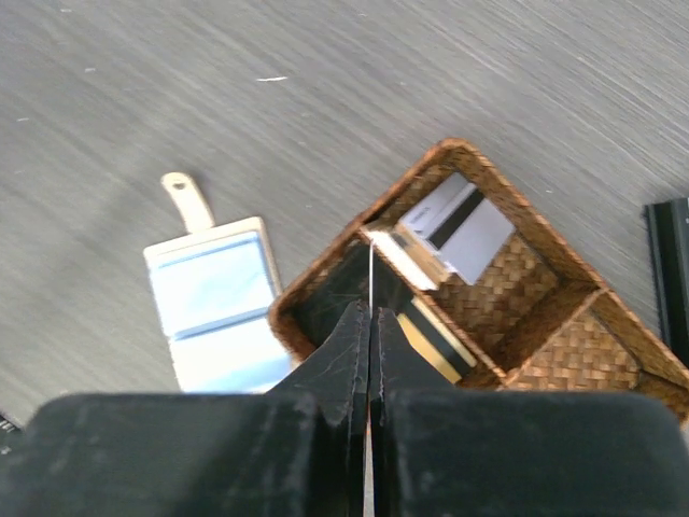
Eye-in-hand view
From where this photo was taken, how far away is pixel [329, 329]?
~39.4 cm
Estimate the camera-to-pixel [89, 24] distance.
~42.2 cm
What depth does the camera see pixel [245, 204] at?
~40.9 cm
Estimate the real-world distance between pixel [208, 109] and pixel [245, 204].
~8.9 cm
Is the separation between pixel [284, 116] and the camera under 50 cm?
yes
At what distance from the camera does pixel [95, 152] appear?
~42.1 cm
